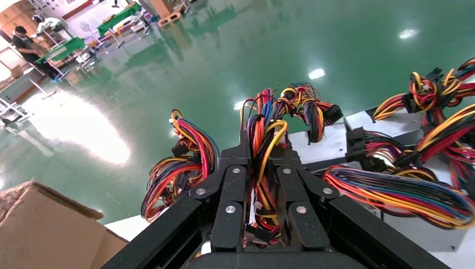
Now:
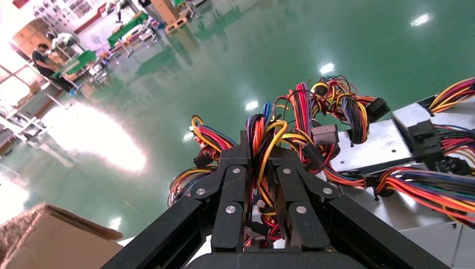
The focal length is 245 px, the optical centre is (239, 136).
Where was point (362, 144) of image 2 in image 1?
[317, 143]
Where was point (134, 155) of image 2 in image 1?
[119, 148]
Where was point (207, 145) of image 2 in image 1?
[184, 136]
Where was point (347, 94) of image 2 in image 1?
[312, 100]
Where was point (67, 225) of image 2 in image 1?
[52, 201]
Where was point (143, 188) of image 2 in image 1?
[125, 180]
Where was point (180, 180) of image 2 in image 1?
[159, 167]
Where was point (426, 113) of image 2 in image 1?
[370, 120]
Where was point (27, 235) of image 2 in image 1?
[15, 206]
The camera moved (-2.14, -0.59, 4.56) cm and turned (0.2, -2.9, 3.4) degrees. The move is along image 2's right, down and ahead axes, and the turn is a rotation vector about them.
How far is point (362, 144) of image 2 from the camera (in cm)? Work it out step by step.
In image 1: (317, 143)
Lens distortion: small
With the camera's turn undone = (317, 143) rotated by (-0.2, 2.9, -3.4) degrees = (331, 139)
Disparity in x = 331 - 362 = -31 px
Pixels from centre = 331 - 239 = 92 px
Depth = (focal length · move right - pixels from centre · move ahead) / disparity = (245 · (-2.14) - 92 · 4.56) / (-31) = (-524.3 - 419.52) / (-31) = -943.82 / (-31) = 30.4 cm
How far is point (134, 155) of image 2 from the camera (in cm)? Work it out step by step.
In image 1: (119, 148)
Lens distortion: small
With the camera's turn undone = (119, 148) rotated by (-0.2, 2.9, -3.4) degrees = (135, 155)
Disparity in x = 135 - 134 = 1 px, too small to triangulate
Depth ≈ 260.5 cm
